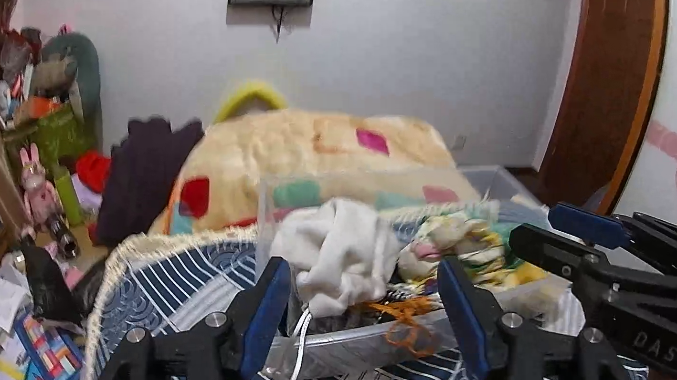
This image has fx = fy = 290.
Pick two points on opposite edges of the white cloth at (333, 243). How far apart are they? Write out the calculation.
Real span ~ 6.1 cm
Edges: (309, 209), (372, 300)
Span in pixels = sqrt((372 - 309)**2 + (300 - 209)**2) = 111 px
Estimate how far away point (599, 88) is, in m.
1.46
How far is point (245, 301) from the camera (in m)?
0.09
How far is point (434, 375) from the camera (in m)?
0.18
